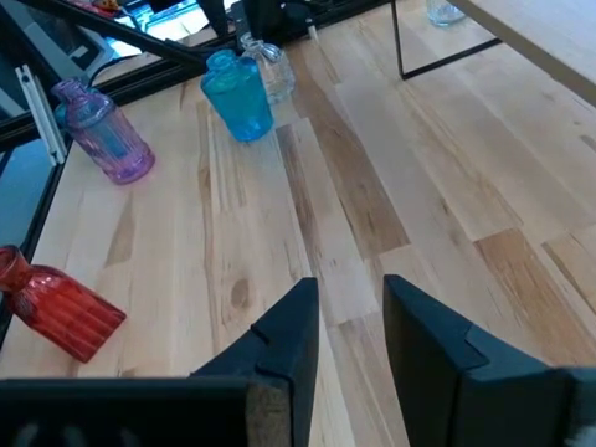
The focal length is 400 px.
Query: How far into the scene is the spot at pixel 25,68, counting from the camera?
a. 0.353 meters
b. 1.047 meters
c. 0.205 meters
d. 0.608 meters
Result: d
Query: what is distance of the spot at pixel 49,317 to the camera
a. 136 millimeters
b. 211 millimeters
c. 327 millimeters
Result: c
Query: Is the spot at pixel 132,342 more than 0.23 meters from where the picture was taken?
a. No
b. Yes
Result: b
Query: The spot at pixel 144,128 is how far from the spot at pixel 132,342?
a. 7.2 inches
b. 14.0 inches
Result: b
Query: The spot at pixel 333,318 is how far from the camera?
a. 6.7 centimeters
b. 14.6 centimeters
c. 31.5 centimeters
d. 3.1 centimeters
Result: c
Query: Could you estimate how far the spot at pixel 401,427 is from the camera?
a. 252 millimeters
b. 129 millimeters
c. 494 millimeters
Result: a
